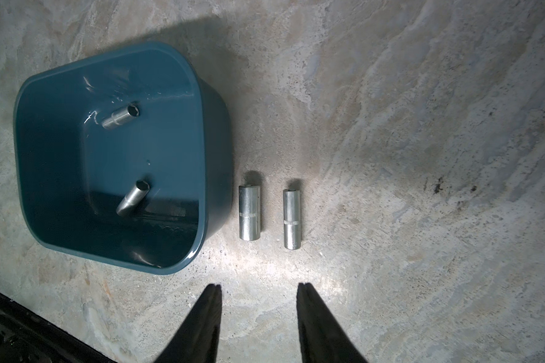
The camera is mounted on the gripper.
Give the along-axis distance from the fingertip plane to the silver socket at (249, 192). 3.6 in.
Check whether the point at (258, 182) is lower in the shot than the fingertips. No.
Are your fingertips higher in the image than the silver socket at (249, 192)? No.
